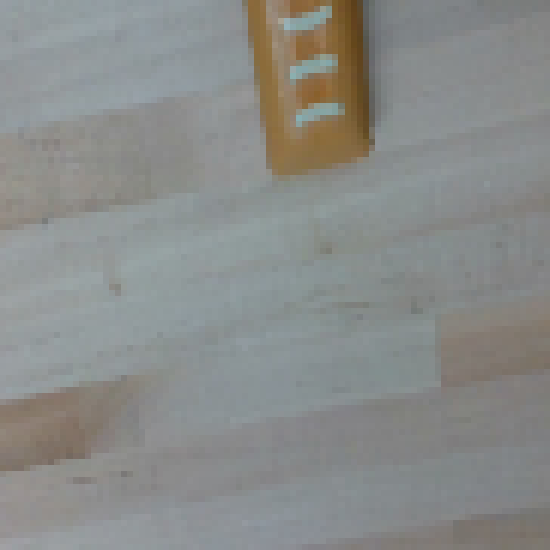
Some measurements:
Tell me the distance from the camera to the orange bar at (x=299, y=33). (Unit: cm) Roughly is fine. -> 30cm
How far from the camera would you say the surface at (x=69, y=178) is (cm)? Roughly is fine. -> 35cm
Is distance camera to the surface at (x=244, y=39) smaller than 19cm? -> no
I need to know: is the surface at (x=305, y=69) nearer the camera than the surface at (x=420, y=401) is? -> yes
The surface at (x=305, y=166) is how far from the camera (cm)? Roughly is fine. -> 32cm
